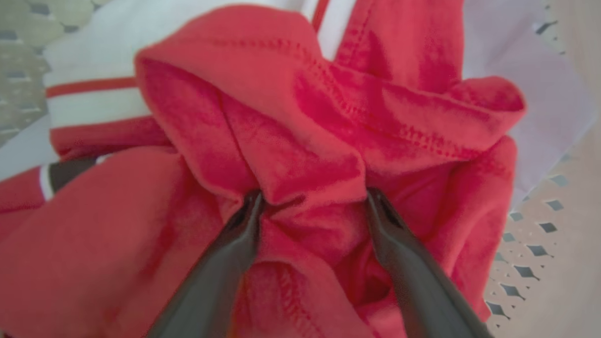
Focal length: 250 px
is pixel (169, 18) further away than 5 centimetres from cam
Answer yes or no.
Yes.
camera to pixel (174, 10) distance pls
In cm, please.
11.0 centimetres.
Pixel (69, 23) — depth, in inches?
3.9 inches.
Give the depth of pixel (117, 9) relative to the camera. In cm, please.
10.7 centimetres.
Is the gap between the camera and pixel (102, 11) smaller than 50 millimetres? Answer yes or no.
No.
